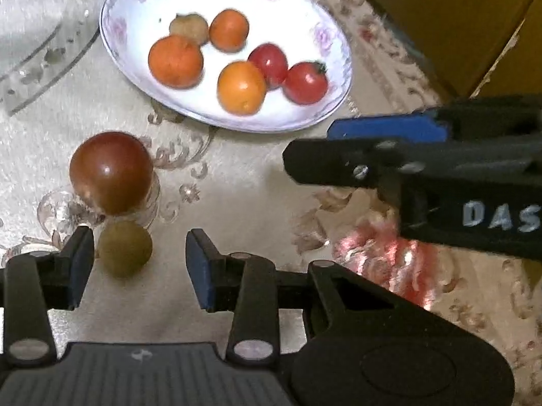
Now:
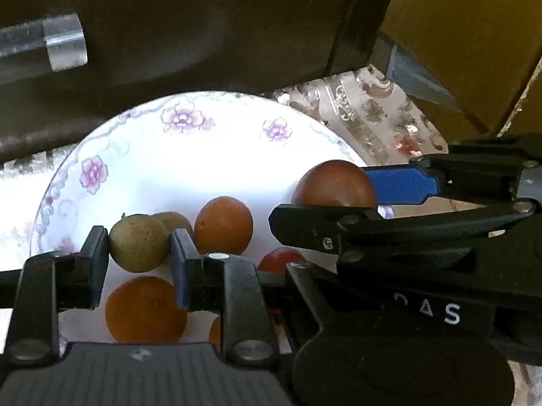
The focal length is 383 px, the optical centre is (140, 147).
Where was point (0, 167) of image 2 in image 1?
out of view
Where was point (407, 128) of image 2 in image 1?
[369, 26]
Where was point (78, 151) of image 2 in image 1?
out of view
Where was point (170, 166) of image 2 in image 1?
[193, 0]
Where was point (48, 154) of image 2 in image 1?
out of view
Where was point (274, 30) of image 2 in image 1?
out of view
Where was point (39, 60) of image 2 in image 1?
out of view
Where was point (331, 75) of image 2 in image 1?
out of view
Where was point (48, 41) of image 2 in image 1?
out of view
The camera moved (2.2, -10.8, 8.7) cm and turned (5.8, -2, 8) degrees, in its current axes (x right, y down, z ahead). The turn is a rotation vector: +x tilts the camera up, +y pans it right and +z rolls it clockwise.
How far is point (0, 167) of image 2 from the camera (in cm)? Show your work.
In image 1: out of view, so can't triangulate
Depth ≈ 22.6 cm
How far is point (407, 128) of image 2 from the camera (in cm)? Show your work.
In image 1: (369, 26)
Lens distortion: too large to triangulate
Depth ≈ 24.3 cm
